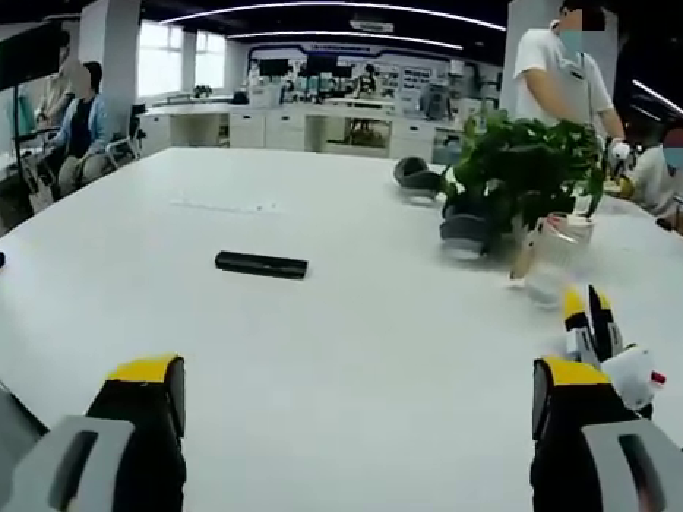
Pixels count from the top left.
Which one is more in the foreground, the point at x=108, y=161 or the point at x=442, y=125? Return JSON. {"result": "point at x=108, y=161"}
which is nearer, the point at x=417, y=309 or the point at x=357, y=138
Return JSON. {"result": "point at x=417, y=309"}
Need the closer of the point at x=451, y=432 and the point at x=329, y=89 to the camera. Return JSON. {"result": "point at x=451, y=432"}
Measure the straight-line distance from the point at x=108, y=161 to the point at x=451, y=432. Use metres. Return JSON. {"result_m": 2.33}
i need the depth for the point at x=280, y=353
Use metres. Return JSON. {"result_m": 0.33}
